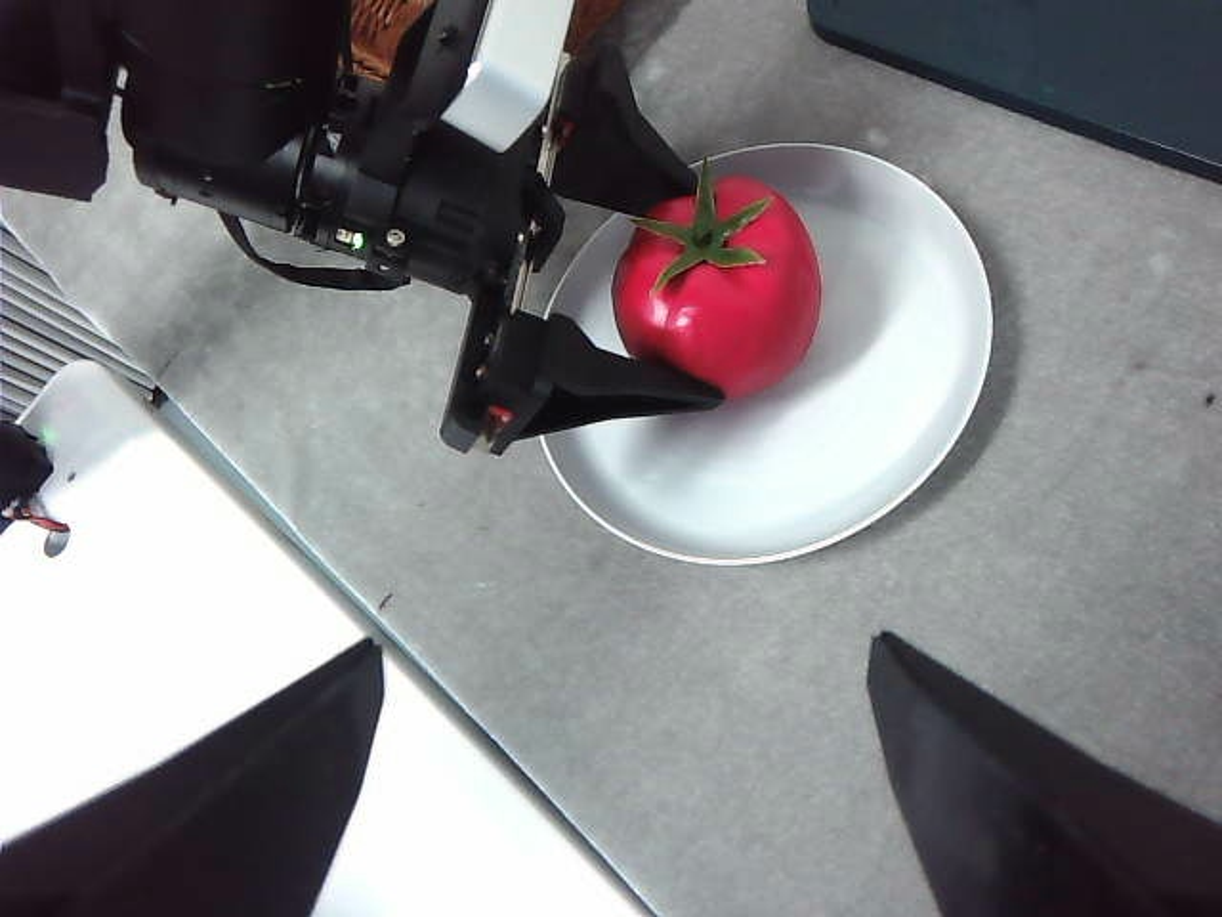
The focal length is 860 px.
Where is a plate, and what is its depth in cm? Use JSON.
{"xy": [774, 476], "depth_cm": 33.6}
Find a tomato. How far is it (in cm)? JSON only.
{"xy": [715, 287], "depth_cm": 29.8}
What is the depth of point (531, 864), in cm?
32.2
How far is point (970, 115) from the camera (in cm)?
36.2
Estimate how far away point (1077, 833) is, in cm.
7.5
